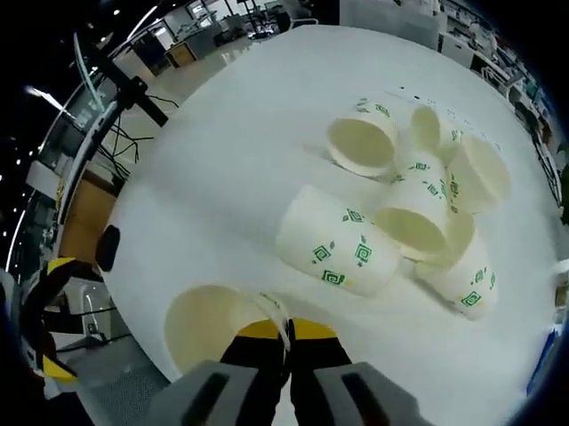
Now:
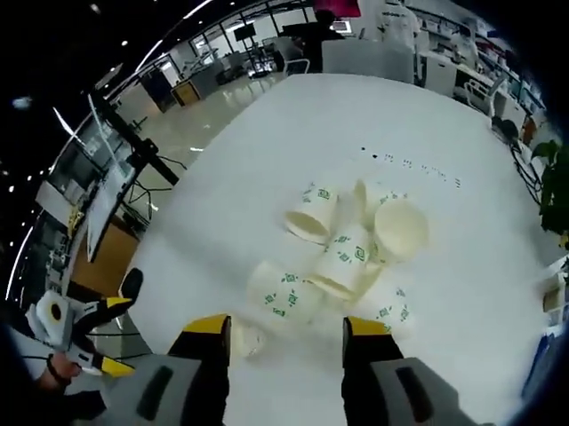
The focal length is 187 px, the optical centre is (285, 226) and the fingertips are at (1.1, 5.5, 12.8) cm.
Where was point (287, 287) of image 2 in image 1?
[353, 232]
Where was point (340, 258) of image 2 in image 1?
[429, 190]
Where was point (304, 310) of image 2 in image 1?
[377, 274]
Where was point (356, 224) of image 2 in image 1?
[431, 153]
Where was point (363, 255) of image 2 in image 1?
[446, 194]
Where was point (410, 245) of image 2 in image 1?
[498, 191]
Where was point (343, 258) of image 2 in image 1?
[432, 191]
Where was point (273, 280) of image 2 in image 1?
[327, 218]
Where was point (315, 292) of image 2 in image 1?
[389, 244]
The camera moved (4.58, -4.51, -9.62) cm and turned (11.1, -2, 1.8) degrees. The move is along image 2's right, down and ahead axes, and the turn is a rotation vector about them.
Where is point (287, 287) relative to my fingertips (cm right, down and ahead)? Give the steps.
In image 1: (353, 232)
Lens distortion: small
With the camera's turn undone = (353, 232) rotated by (-11.1, 2, -1.8) degrees = (363, 267)
Disparity in x = 363 - 287 = 76 px
Pixels from centre = 363 - 285 = 78 px
Depth = (focal length * move right - pixels from centre * move ahead) / disparity = (187 * 4.58 - 78 * (-9.62)) / 76 = (856.46 - (-750.36)) / 76 = 1606.82 / 76 = 21.1 cm
Right of the camera ~ 0.3 cm
Down from the camera ~ 7.3 cm
From the fingertips = (right, down, depth) - fingertips = (0.3, 7.3, 21.1) - (1.1, 5.5, 12.8) = (-0.8, 1.8, 8.3) cm
If I closed now, would that point be between the fingertips? no
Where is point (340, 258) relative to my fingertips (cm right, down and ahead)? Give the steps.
In image 1: (429, 190)
Lens distortion: too large to triangulate
Depth by eye ~ 20.1 cm
Right of the camera ~ 6.2 cm
Down from the camera ~ 3.6 cm
From the fingertips = (right, down, depth) - fingertips = (6.2, 3.6, 20.1) - (1.1, 5.5, 12.8) = (5.1, -1.9, 7.3) cm
If I closed now, would that point be between the fingertips? no
